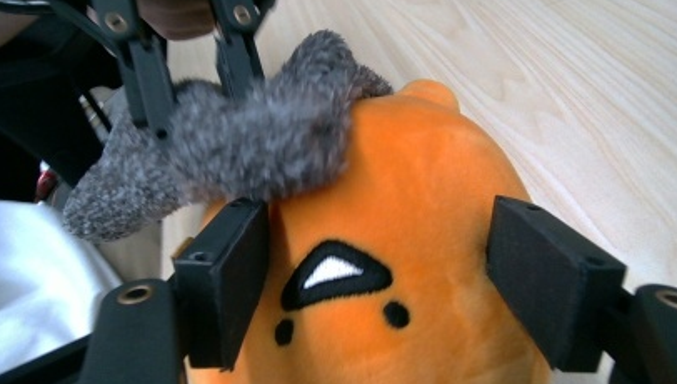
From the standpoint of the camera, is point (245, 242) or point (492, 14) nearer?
point (245, 242)

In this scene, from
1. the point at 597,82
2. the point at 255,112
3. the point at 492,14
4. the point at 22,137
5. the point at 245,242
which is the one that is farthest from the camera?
the point at 22,137

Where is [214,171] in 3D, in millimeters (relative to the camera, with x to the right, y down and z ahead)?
(-35, -6, 103)

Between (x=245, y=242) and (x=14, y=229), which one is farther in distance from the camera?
(x=14, y=229)

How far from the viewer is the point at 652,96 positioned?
21.3 centimetres

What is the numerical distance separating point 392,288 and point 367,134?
4.1cm

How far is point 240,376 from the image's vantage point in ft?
0.28

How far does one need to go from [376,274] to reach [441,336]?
2.2cm

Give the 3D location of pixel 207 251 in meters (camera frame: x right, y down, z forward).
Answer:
(-0.025, 0.011, 0.069)

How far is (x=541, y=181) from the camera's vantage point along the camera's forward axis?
196mm

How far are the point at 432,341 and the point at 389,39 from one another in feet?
0.88

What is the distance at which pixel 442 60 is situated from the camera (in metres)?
0.27

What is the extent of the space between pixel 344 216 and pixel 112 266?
0.970 feet

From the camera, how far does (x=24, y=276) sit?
0.922ft

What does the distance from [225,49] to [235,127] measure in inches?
1.55

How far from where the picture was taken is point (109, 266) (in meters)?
0.30

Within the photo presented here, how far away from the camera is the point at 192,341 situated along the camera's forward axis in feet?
0.22

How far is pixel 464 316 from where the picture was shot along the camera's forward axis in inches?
3.51

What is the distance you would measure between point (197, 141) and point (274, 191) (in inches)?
1.01

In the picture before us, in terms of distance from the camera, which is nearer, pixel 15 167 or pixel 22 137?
pixel 22 137

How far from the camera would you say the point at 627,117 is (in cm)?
20.7

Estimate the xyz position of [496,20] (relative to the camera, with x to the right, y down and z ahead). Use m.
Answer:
(0.125, -0.136, 0.284)

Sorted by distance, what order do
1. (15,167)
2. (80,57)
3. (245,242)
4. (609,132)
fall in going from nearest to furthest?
(245,242) → (609,132) → (80,57) → (15,167)
